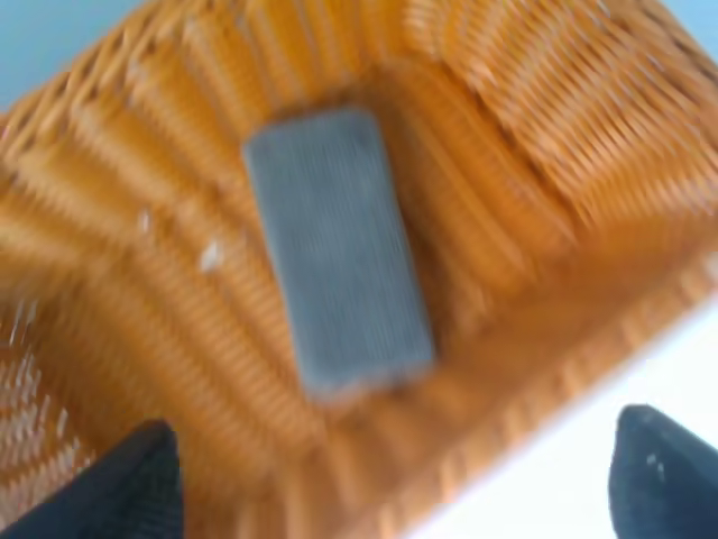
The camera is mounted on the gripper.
The depth gap between the spot at x=539, y=19 and the farther spot at x=75, y=38 is three inches.
From where the picture was taken, the basket floor near x=494, y=191 is about twelve inches away.
Straight-line distance, the block near x=337, y=247 to the basket floor near x=494, y=191: three inches.
